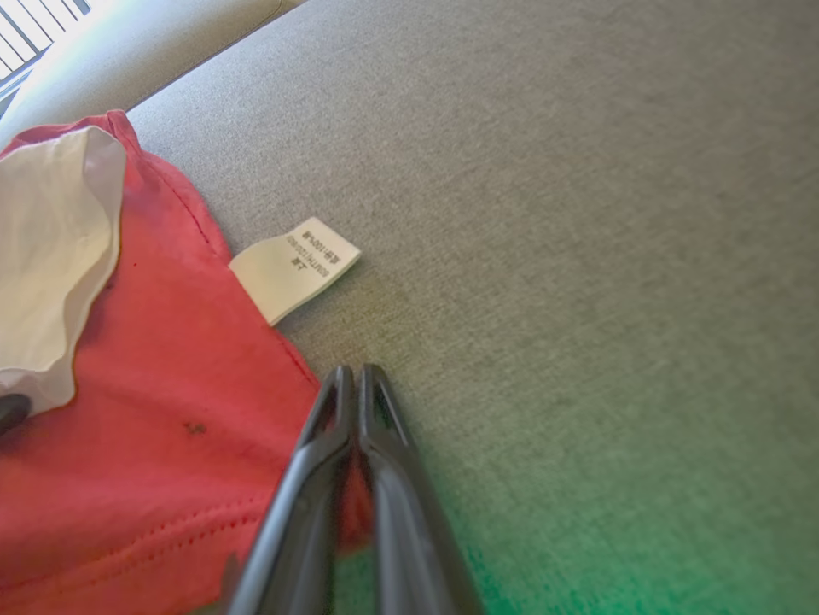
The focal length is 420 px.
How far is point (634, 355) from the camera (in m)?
0.080
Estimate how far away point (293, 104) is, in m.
0.175
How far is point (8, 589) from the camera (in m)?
0.098
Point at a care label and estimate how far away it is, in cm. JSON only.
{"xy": [293, 266], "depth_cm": 11.9}
